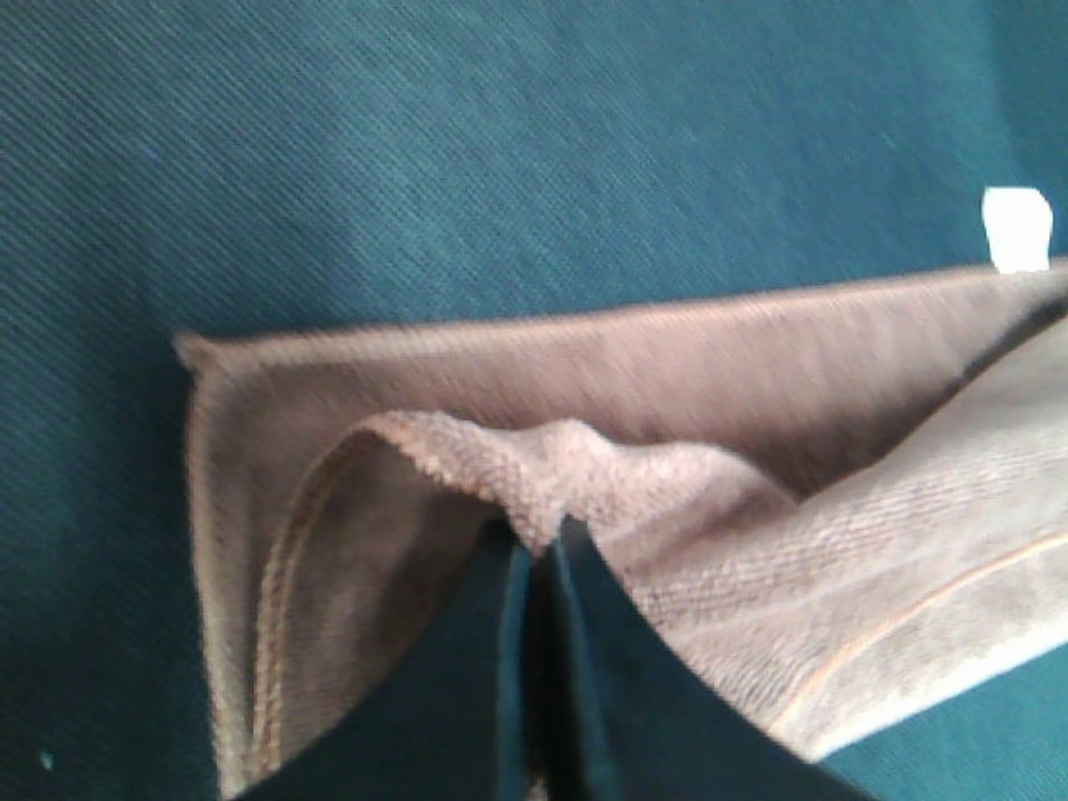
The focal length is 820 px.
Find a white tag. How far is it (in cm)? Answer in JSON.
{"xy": [1018, 216], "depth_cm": 26.2}
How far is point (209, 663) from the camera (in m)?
0.14
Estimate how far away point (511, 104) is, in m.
0.19
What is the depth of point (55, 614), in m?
0.14
